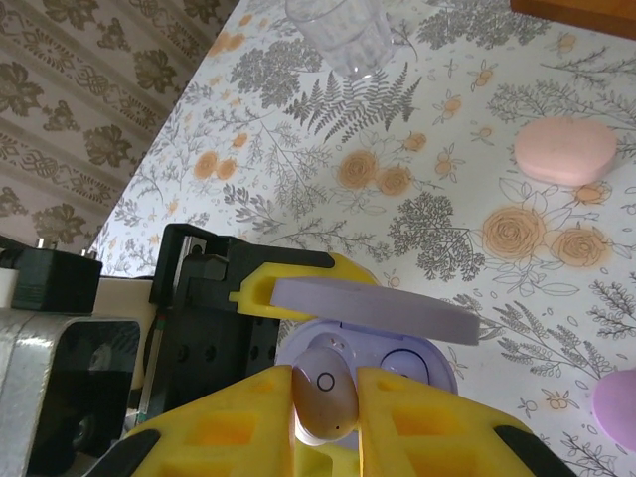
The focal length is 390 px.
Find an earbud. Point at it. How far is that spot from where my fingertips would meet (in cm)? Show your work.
Where the fingertips would meet: pixel (325, 386), depth ≈ 9.3 cm
Earbud: pixel (323, 388), depth ≈ 8.5 cm
Forward = object depth - fingertip depth = 8.5 - 9.3 = -0.8 cm
Right of the fingertips ≈ -0.1 cm
Down from the fingertips ≈ -0.3 cm
Straight-line distance = √(forward² + right² + down²) = √((-0.8)² + (-0.1)² + (-0.3)²) = 0.9 cm
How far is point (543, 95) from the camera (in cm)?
29.8
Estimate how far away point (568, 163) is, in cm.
24.7
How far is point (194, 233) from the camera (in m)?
0.16
